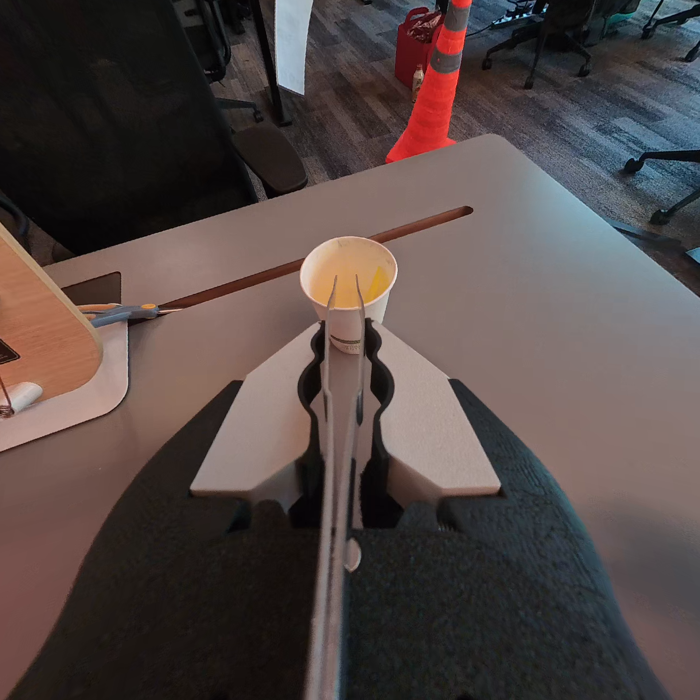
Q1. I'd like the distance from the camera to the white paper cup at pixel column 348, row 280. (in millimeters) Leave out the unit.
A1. 307

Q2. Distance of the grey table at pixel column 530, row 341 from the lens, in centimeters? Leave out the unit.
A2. 34.5

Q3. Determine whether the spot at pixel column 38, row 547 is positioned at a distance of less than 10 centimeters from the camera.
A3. No.

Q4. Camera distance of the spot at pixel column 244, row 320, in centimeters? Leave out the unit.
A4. 38.8

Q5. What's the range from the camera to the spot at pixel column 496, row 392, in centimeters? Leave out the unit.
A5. 32.0

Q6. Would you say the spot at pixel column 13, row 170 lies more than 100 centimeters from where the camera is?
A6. No.

